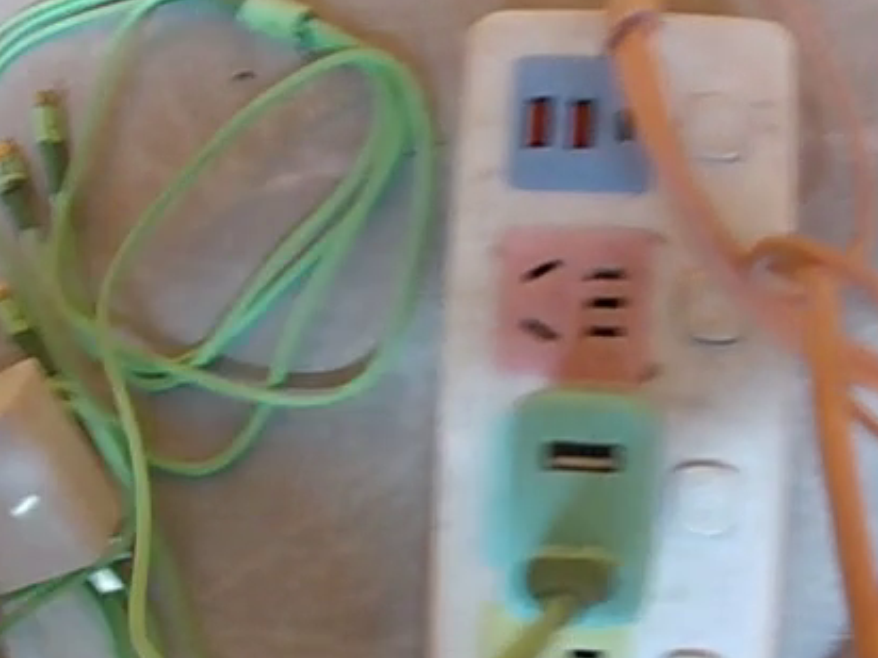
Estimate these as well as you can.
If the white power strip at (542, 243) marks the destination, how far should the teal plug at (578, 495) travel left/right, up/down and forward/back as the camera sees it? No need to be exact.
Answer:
left by 8 millimetres / up by 54 millimetres / forward by 16 millimetres
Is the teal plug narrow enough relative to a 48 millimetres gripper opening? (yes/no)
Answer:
yes
